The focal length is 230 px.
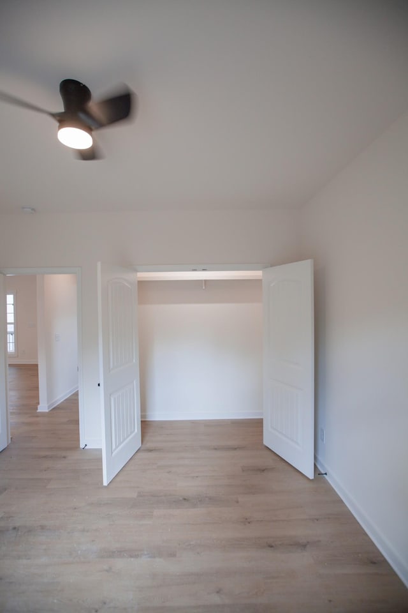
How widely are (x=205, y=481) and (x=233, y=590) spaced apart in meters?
0.80

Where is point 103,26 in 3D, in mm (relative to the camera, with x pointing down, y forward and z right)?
(-1050, 851, -377)

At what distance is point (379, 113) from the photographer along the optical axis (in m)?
1.29

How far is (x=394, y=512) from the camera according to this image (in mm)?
1380

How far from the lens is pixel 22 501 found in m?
1.87

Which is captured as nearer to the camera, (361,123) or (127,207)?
(361,123)

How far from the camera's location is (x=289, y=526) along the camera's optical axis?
5.36 ft

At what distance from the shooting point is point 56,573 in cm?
136

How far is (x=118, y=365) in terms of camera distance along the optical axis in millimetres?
2236

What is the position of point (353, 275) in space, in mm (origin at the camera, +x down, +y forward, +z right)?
(-236, 1732, 1143)

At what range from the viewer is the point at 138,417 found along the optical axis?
101 inches

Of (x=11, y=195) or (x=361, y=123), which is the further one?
(x=11, y=195)

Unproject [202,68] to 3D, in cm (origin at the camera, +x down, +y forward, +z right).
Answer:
(-106, 101, -1)

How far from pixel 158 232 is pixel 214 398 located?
7.76 ft

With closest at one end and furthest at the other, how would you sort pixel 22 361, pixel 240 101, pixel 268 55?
pixel 268 55
pixel 240 101
pixel 22 361

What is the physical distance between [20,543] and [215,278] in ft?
9.34

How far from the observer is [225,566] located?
1.38 metres

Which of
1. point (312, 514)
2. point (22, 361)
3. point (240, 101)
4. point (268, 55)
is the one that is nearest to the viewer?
point (268, 55)

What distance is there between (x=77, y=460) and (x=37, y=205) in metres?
2.69

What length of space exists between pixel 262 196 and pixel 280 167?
46cm

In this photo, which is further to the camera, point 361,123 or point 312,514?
point 312,514

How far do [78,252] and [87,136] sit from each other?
169 cm

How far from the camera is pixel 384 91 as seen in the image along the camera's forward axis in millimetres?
1150
